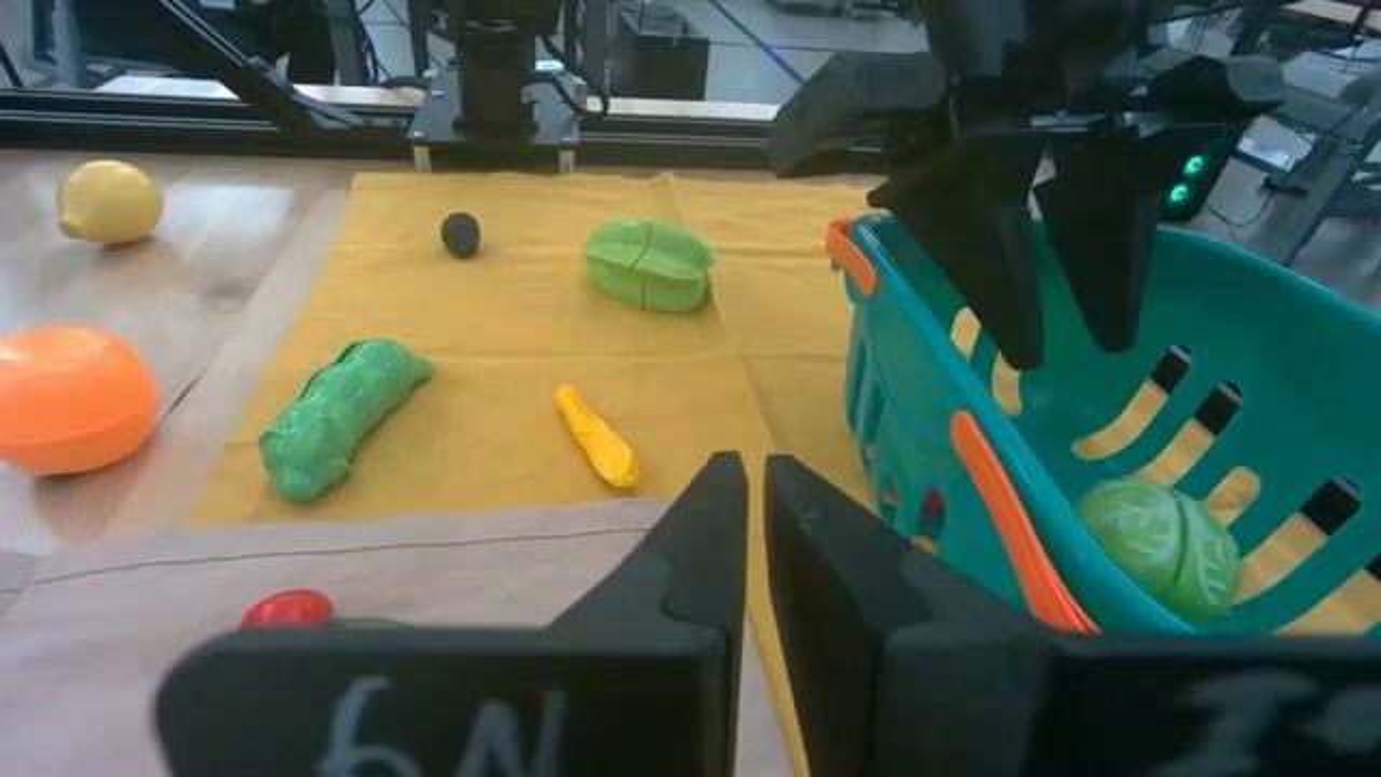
Q: Determine the length of the bumpy green vegetable near (367, 380). (Unit: centimeters)
A: Roughly 7.8 centimeters.
Q: The green fruit near (1161, 538) is how far from the bumpy green vegetable near (367, 380) in centimeters?
A: Roughly 29.9 centimeters.
Q: So which is further, the green fruit near (1161, 538) or the small black ball near (458, 227)?
A: The small black ball.
Q: Do you know how wide the bumpy green vegetable near (367, 380) is in centimeters?
A: Roughly 2.9 centimeters.
Q: depth from camera for the bumpy green vegetable near (367, 380)
(Unit: centimeters)
A: Roughly 28.5 centimeters.
